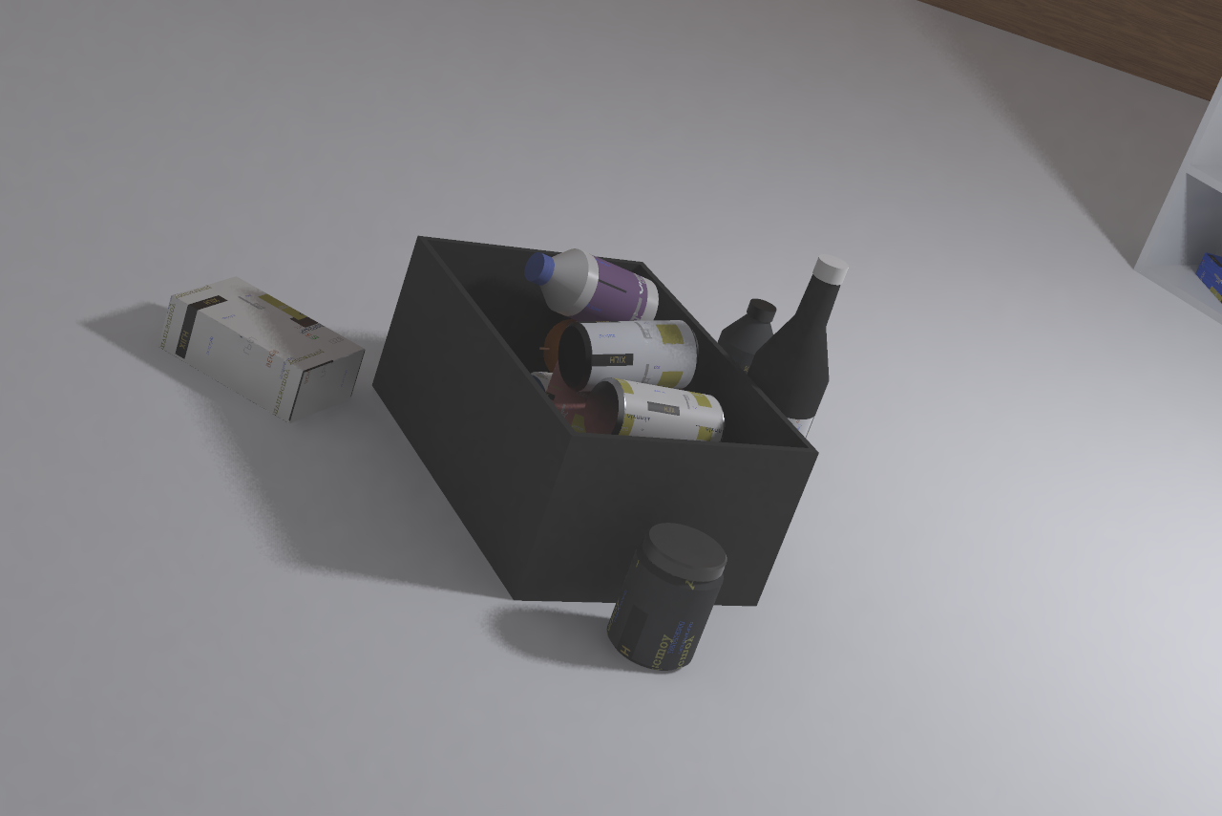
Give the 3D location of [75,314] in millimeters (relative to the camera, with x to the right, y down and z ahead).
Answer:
(-525, -91, 2163)

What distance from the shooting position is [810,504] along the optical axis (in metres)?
2.313

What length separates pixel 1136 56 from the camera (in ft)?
15.384

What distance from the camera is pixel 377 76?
121.98 inches

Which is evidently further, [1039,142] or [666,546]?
[1039,142]

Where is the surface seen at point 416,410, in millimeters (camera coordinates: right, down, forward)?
(-189, 2, 2139)

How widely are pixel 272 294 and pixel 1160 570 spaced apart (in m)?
1.021

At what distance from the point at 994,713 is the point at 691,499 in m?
0.354

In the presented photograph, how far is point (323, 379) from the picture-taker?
83.43 inches

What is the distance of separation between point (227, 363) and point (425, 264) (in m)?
0.213

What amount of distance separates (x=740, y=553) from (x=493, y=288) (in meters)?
0.398

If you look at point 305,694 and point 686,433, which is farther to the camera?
point 686,433

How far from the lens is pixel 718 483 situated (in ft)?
6.482

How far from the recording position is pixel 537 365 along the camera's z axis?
7.541ft

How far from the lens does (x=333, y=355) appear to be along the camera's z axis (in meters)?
2.129

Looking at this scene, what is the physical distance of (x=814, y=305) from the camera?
208.2 cm

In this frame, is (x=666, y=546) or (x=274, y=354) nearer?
(x=666, y=546)
